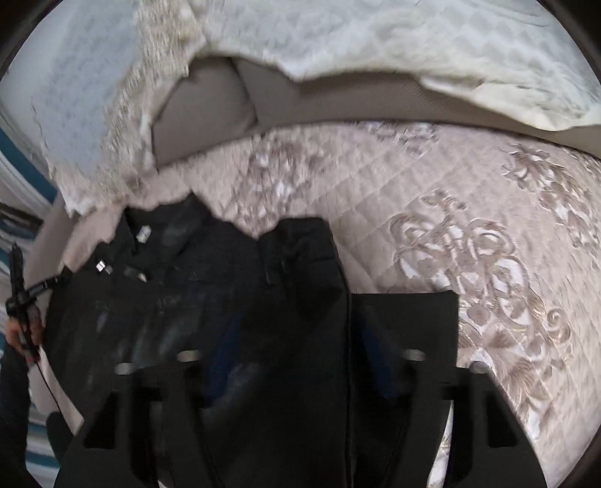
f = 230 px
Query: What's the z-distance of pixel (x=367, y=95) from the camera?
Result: The depth is 8.0 inches.
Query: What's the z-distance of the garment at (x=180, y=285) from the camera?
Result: The depth is 8.2 inches.
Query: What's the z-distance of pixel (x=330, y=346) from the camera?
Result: The depth is 5.0 inches.
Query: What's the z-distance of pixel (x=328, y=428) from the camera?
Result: The depth is 4.0 inches.
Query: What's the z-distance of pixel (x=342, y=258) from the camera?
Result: The depth is 7.0 inches.
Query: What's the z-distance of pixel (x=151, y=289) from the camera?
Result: The depth is 8.6 inches.
